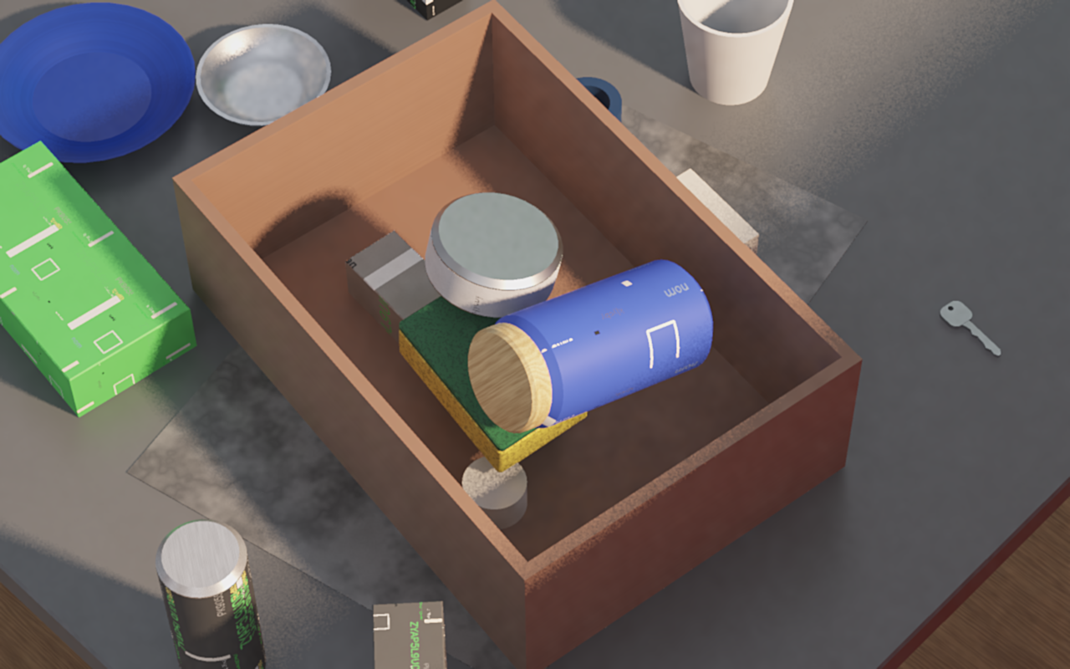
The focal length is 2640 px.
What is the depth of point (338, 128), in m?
1.775
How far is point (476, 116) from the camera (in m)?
1.869
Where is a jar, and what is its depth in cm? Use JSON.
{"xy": [590, 346], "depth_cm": 159.5}
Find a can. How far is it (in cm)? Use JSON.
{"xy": [492, 254], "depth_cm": 166.3}
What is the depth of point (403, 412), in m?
1.744
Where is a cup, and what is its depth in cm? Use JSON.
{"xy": [731, 55], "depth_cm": 185.0}
